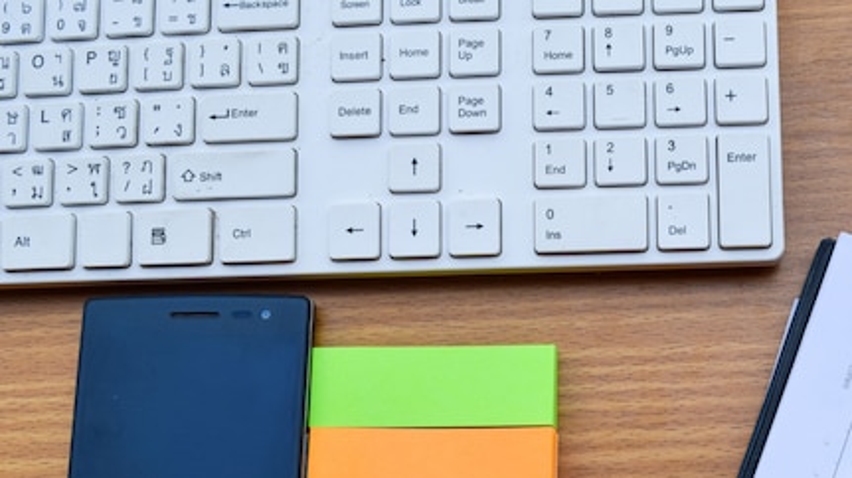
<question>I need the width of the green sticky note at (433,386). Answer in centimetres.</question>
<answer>About 2.4 centimetres.</answer>
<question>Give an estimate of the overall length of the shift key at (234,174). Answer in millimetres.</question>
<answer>About 40 millimetres.</answer>
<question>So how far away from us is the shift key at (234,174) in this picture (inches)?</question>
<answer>About 21.2 inches.</answer>
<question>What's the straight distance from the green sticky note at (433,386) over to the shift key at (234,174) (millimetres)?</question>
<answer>About 91 millimetres.</answer>
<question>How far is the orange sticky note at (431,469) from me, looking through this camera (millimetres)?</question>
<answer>About 527 millimetres.</answer>
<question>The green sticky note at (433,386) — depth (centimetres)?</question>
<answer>About 53.2 centimetres.</answer>
